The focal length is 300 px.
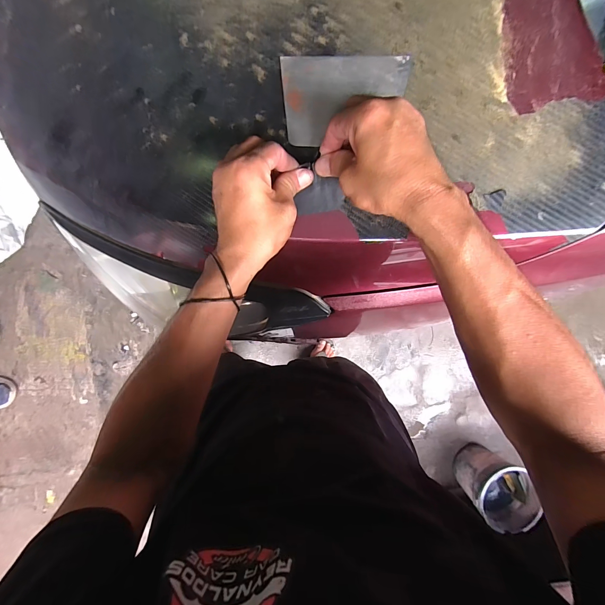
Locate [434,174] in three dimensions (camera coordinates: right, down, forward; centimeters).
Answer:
(10.7, -10.4, 24.9)

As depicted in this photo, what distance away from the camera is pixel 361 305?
44.1cm

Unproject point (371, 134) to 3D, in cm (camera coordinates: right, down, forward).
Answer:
(5.6, -14.0, 25.4)

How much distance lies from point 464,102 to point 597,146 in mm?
147

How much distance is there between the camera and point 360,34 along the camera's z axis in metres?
0.339

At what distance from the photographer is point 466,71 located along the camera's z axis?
1.092 feet

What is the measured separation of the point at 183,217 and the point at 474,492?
147.6cm

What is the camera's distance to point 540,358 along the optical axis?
0.763 ft

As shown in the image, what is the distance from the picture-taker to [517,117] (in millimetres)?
334

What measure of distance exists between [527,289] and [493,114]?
21.6 centimetres

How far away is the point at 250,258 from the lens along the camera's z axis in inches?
11.54

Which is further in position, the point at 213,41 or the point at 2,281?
the point at 2,281

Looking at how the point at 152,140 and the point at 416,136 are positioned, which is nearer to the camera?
the point at 416,136

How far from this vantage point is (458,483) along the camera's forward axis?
1370 millimetres

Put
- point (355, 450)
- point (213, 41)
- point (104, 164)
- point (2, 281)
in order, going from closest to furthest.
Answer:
point (355, 450) → point (213, 41) → point (104, 164) → point (2, 281)

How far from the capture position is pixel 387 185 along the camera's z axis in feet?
0.830

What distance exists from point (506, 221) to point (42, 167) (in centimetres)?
62.5

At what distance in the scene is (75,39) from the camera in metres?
0.384

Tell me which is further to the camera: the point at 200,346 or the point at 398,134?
the point at 200,346

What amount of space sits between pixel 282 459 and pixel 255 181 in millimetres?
264

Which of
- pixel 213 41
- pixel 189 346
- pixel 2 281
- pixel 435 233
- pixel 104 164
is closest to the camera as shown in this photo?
pixel 435 233

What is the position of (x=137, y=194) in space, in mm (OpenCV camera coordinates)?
(-216, -141, 391)

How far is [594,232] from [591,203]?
3.3 centimetres
